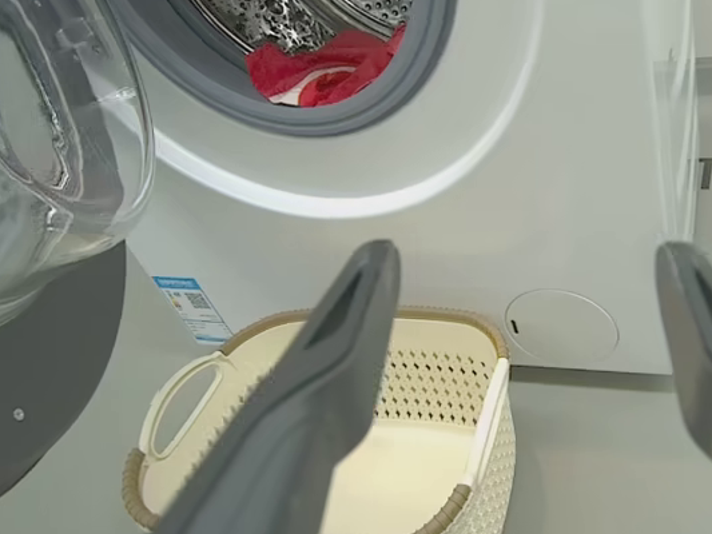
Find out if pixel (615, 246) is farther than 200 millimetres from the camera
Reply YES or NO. YES
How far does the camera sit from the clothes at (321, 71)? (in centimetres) 63.9 centimetres
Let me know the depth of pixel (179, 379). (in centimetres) 61.0 centimetres
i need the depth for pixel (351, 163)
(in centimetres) 60.5 centimetres
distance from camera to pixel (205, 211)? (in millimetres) 697 millimetres
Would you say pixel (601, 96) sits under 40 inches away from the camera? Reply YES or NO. YES
